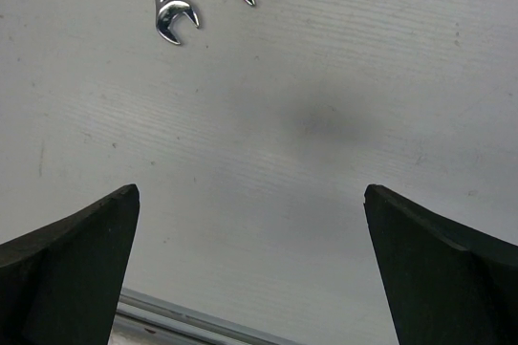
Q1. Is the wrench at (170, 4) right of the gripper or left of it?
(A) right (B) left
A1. B

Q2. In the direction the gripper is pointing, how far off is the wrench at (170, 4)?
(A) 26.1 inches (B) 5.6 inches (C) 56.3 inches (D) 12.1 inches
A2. B

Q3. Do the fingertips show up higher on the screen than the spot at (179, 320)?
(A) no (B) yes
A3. B

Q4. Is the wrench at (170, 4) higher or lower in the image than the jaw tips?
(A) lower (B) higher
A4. B

